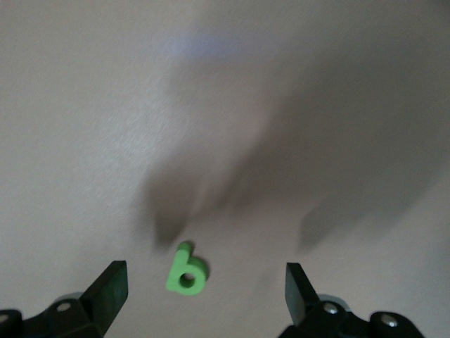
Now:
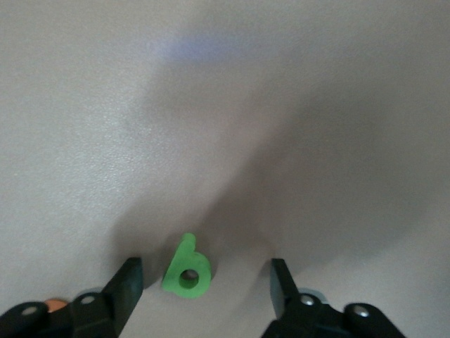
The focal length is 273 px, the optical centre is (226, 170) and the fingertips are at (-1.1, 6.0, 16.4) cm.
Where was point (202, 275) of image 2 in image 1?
[198, 277]
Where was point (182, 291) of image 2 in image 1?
[182, 289]
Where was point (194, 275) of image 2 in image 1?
[191, 277]
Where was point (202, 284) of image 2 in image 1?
[198, 284]
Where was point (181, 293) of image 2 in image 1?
[181, 292]
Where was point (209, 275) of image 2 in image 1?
[204, 277]
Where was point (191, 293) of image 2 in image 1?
[190, 291]
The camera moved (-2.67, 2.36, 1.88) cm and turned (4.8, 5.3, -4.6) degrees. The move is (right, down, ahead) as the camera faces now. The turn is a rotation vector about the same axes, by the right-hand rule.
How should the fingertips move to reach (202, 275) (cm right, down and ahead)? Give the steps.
Match in image 1: (198, 277)
Lens distortion: small
Without the rotation = (198, 277) rotated by (-4.8, -5.3, 4.6) degrees = (161, 302)
Disparity in x = 161 - 202 = -41 px
Pixels from centre = 161 - 226 = -65 px
Depth = (focal length * move right - pixels from centre * move ahead) / disparity = (273 * (-2.67) - (-65) * 1.88) / (-41) = (-728.91 - (-122.2)) / (-41) = -606.71 / (-41) = 14.8 cm
Right of the camera = (x - centre x) * depth / focal length = (202 - 226) * 14.8 / 273 = -1.3 cm
Down from the camera = (y - centre y) * depth / focal length = (275 - 170) * 14.8 / 273 = 5.7 cm
From the fingertips = (right, down, depth) - fingertips = (-1.3, 5.7, 14.8) - (-1.1, 6.0, 16.4) = (-0.2, -0.3, -1.6) cm
Between the fingers? yes
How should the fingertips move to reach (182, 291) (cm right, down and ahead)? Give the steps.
Match in image 1: (182, 289)
Lens distortion: small
Without the rotation = (182, 289) rotated by (-4.8, -5.3, 4.6) degrees = (142, 315)
Disparity in x = 142 - 182 = -40 px
Pixels from centre = 142 - 226 = -84 px
Depth = (focal length * move right - pixels from centre * move ahead) / disparity = (273 * (-2.67) - (-84) * 1.88) / (-40) = (-728.91 - (-157.92)) / (-40) = -570.99 / (-40) = 14.3 cm
Right of the camera = (x - centre x) * depth / focal length = (182 - 226) * 14.3 / 273 = -2.3 cm
Down from the camera = (y - centre y) * depth / focal length = (291 - 170) * 14.3 / 273 = 6.3 cm
From the fingertips = (right, down, depth) - fingertips = (-2.3, 6.3, 14.3) - (-1.1, 6.0, 16.4) = (-1.2, 0.3, -2.1) cm
Between the fingers? yes
